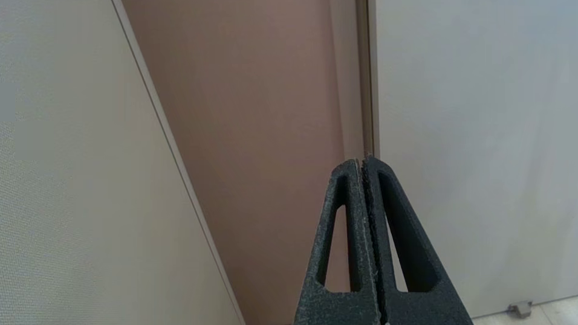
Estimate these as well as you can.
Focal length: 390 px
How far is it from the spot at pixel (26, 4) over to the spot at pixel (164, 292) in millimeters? Approx. 311 millimetres.
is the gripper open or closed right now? it's closed, with the two fingers together at the tips.
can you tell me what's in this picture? a black two-fingered gripper in front of a tall pinkish-brown panel, with pale whitish surfaces on either side and a bit of light floor at the bottom right.
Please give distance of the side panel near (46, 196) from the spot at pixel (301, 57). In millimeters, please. Approx. 382 millimetres.
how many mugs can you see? none, there aren't any mugs
